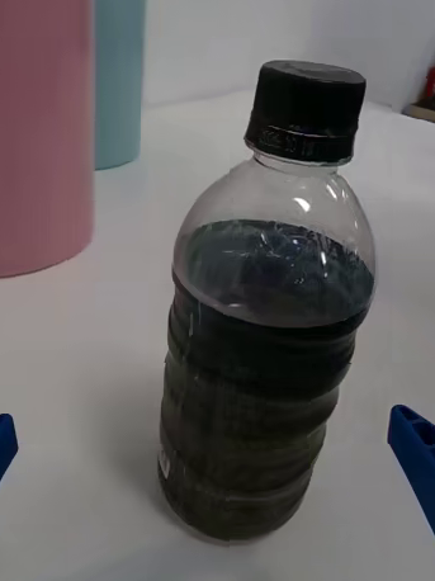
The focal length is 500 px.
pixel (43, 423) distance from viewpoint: 26 cm
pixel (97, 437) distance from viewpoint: 25 cm
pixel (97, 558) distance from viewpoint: 20 cm
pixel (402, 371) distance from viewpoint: 32 cm
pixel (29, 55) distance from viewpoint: 29 cm
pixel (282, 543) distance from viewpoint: 21 cm
